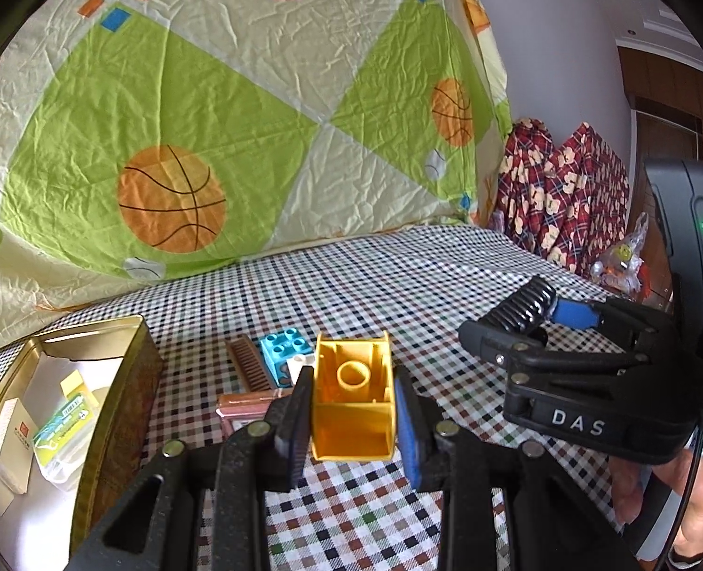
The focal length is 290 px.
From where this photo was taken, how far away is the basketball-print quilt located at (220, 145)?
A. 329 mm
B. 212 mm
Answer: A
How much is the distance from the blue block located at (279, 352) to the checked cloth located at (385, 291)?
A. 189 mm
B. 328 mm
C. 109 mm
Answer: A
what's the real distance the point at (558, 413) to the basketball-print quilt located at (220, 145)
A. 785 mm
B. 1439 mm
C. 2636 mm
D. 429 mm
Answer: D
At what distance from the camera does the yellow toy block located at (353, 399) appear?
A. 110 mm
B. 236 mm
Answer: A
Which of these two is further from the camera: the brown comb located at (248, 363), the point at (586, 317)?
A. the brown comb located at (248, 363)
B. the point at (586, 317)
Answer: A
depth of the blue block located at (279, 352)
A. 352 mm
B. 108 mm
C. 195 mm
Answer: C
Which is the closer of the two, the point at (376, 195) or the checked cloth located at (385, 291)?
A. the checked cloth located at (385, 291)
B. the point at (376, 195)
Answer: A
